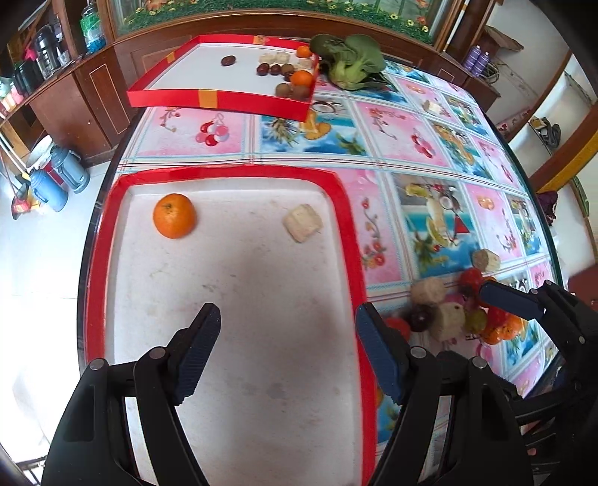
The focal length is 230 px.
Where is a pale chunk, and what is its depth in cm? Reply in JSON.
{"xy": [302, 222], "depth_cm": 17.5}
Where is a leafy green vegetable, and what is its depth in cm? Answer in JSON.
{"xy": [351, 62], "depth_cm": 26.0}
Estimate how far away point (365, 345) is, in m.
0.10
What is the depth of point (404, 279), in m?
0.20
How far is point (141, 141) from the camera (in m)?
0.21
